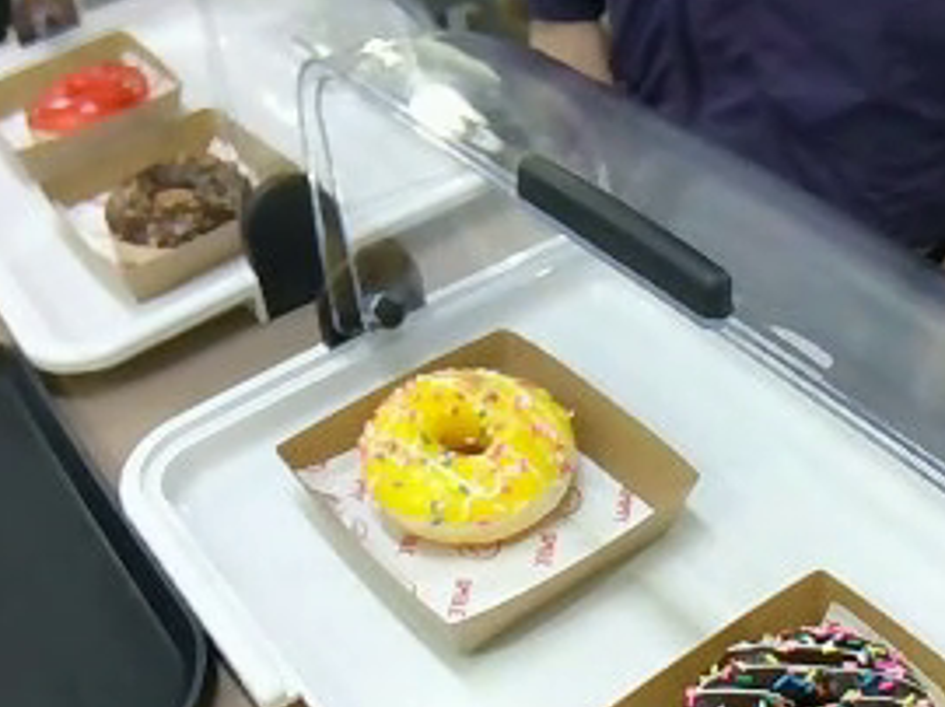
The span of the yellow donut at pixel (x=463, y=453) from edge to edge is 0.086 m.
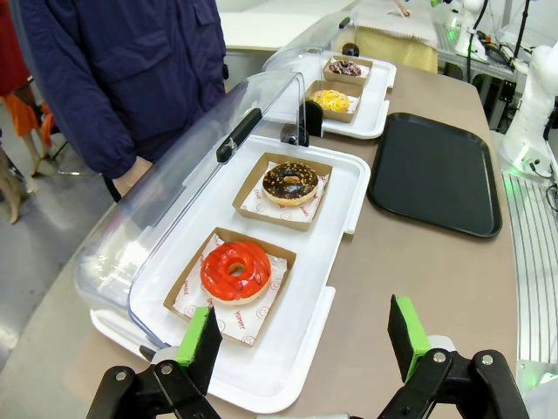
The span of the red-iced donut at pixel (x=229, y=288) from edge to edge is 0.093 m.
